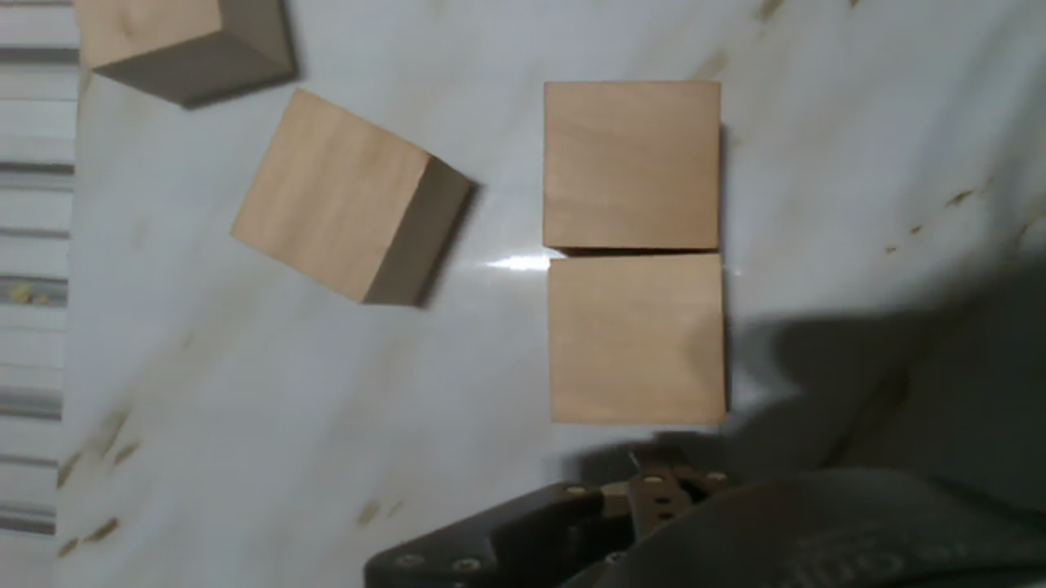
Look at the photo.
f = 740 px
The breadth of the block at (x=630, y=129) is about 4.9 cm.
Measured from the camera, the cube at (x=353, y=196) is 22.2 cm away.
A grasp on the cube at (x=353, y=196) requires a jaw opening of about 6.4 cm.
